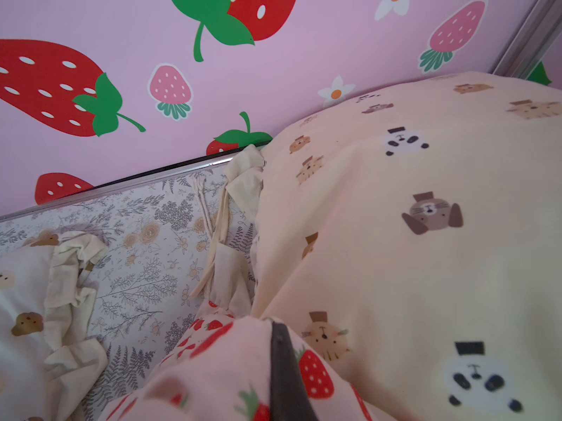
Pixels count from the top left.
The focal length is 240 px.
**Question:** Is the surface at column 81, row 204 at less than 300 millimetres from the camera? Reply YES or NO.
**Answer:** NO

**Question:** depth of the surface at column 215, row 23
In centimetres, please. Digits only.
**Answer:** 31.2

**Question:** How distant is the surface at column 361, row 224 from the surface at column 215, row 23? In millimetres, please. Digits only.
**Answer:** 314

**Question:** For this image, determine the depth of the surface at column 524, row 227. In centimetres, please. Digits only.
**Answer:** 14.4

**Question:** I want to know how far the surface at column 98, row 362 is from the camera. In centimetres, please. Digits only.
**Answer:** 34.7

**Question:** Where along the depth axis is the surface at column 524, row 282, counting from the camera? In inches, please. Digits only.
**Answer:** 5.1

